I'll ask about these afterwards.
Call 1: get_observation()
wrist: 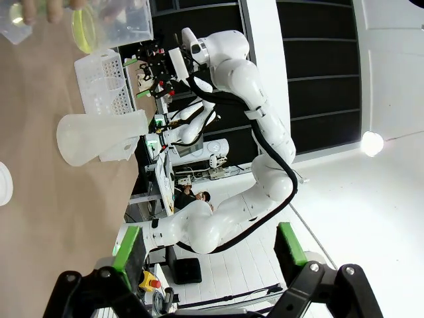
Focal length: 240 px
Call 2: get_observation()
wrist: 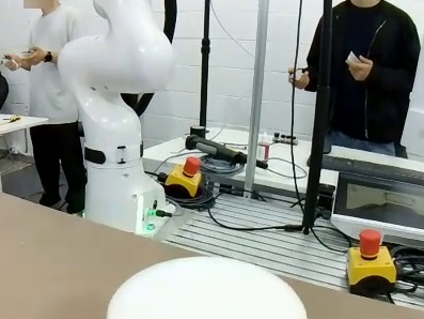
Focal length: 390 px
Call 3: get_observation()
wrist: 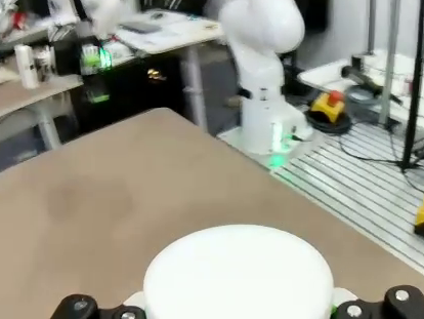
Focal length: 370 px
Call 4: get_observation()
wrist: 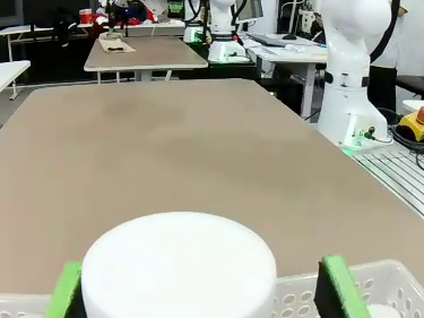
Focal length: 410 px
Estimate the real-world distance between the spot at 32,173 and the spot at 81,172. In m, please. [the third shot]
about 0.13 metres
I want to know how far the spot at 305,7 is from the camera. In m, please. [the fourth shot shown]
about 4.76 metres
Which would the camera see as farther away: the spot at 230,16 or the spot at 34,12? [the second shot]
the spot at 34,12
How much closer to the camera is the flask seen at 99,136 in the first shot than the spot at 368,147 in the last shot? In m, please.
0.58 metres
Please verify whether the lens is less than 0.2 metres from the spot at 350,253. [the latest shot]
no
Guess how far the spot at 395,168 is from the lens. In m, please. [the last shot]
about 0.92 metres
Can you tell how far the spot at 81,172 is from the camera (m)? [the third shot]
about 0.77 metres
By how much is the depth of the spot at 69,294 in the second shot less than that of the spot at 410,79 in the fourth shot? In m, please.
2.49 metres
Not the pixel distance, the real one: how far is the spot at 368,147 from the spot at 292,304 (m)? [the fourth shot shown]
about 0.82 metres
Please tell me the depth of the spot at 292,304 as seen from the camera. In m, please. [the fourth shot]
about 0.24 metres
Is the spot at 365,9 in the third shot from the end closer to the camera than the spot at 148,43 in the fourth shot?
yes
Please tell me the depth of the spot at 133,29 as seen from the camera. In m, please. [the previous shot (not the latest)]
about 2.29 metres
